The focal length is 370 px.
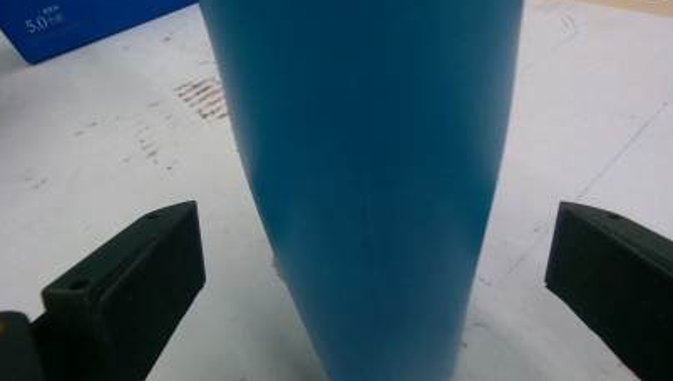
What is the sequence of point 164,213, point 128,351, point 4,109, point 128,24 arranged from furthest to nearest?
1. point 128,24
2. point 4,109
3. point 164,213
4. point 128,351

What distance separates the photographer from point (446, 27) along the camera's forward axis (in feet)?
0.13

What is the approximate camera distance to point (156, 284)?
0.07 metres

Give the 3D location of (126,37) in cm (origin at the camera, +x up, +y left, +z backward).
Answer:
(16.2, 22.2, -38.5)

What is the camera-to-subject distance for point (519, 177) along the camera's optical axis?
0.17m

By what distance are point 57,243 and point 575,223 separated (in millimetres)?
219

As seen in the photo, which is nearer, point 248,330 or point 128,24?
point 248,330

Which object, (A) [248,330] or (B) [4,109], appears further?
(B) [4,109]

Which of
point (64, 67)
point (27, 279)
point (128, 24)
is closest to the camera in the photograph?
point (27, 279)

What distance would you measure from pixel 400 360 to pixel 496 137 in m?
0.06

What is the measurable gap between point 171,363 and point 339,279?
0.329ft

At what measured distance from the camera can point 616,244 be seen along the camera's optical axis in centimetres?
7.0

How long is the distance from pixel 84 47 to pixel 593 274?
47.4 centimetres

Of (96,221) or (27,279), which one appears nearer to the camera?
(27,279)

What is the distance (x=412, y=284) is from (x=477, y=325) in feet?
0.25

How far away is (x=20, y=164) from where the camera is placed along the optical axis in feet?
0.78

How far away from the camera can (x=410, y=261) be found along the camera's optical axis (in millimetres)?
60

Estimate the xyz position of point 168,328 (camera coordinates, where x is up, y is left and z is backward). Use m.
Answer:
(-0.029, 0.035, -0.075)

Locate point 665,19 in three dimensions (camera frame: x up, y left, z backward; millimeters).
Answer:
(117, -225, -247)

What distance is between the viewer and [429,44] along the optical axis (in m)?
0.04

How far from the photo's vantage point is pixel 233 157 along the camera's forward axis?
0.21 m

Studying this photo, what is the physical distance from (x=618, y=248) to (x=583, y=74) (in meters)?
0.19

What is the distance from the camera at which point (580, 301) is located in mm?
81
